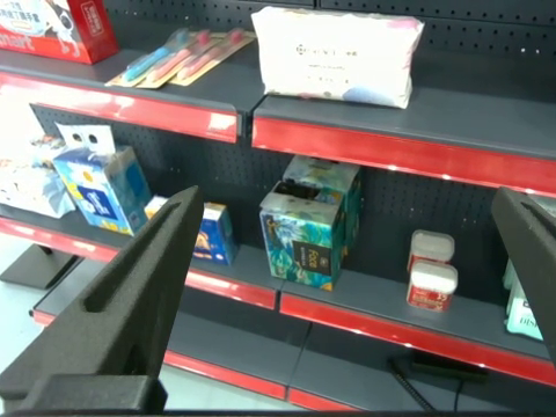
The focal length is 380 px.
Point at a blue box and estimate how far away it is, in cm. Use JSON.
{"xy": [102, 177], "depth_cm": 72.6}
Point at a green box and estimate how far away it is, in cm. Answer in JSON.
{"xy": [302, 224], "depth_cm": 63.3}
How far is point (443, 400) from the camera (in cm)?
92.4
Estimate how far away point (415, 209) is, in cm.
83.9
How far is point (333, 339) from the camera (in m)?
1.02
